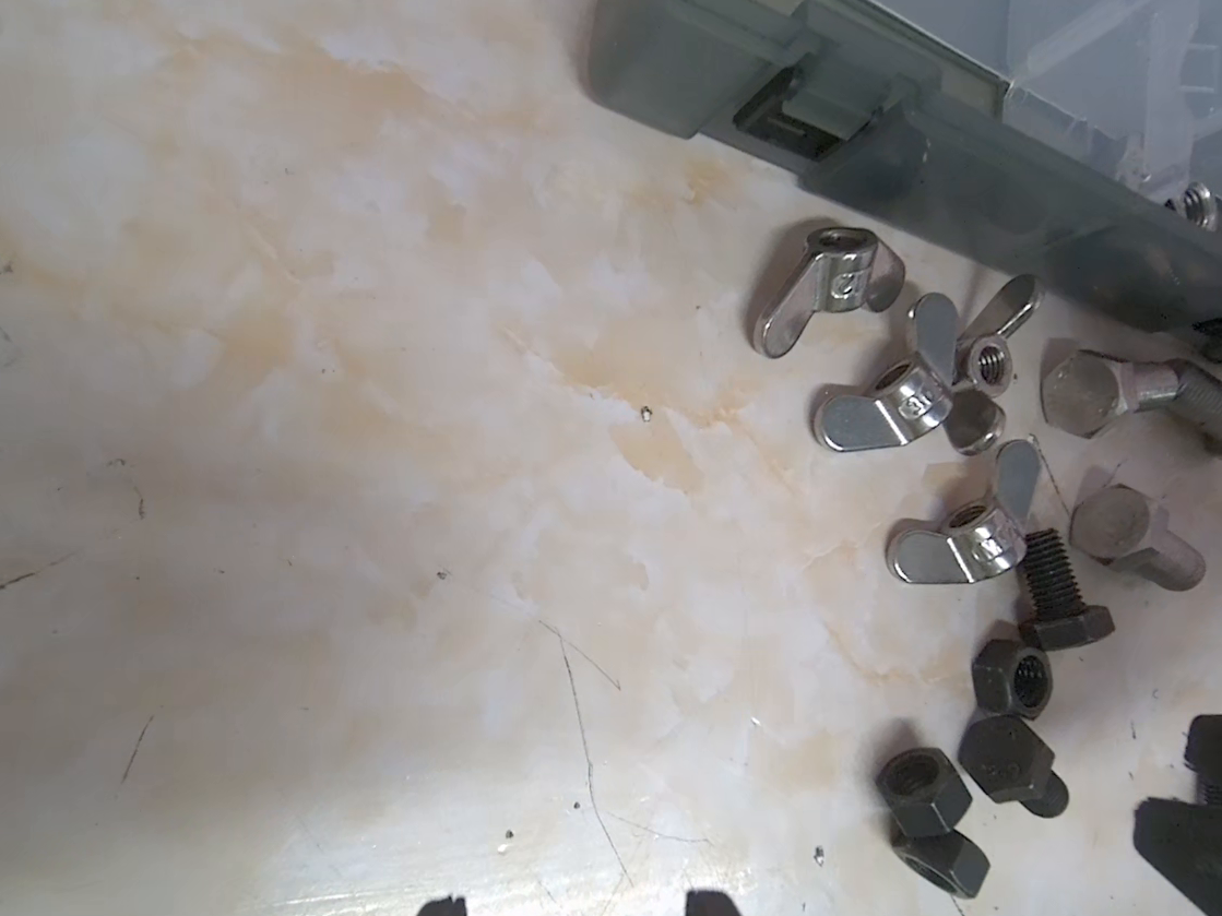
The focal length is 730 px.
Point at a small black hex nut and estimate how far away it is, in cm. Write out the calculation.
Position in the image: (1012, 673)
Endpoints: (972, 671), (1052, 684)
Size in the image = √((1052 - 972)² + (684 - 671)²) = 81 px
Actual size ≈ 2.5 cm
Distance = focal length × actual size / size in the image = 730 × 2.5 / 81 = 22.5 cm
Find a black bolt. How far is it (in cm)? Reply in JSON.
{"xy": [1071, 622], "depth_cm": 21.7}
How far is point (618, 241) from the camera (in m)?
0.186
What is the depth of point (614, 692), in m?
0.181
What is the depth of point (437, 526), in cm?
16.6
